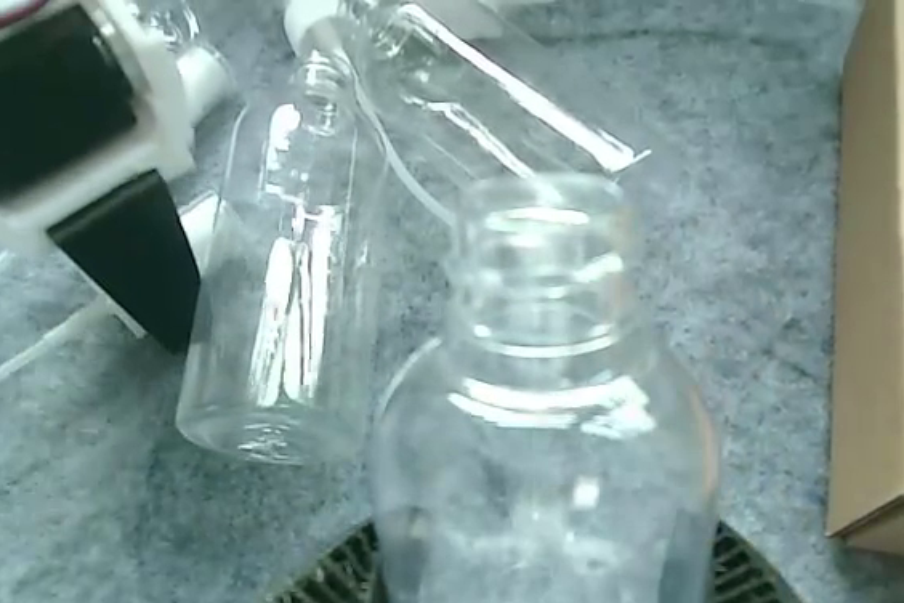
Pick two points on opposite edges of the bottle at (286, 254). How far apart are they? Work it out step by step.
Actual size ≈ 4.4 cm
Opposite edges: (212, 241), (377, 271)
Size in pixels = sqrt((377 - 212)^2 + (271 - 241)^2) = 168 px
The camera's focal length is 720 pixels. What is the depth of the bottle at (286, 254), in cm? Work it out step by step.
Distance = focal length * actual size / size in pixels = 720 * 4.4 / 168 = 18.9 cm
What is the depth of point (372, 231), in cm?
20.8
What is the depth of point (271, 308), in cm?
17.5
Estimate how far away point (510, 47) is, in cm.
23.8
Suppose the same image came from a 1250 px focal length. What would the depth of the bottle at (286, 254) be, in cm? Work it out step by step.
Distance = focal length * actual size / size in pixels = 1250 * 4.4 / 168 = 32.7 cm
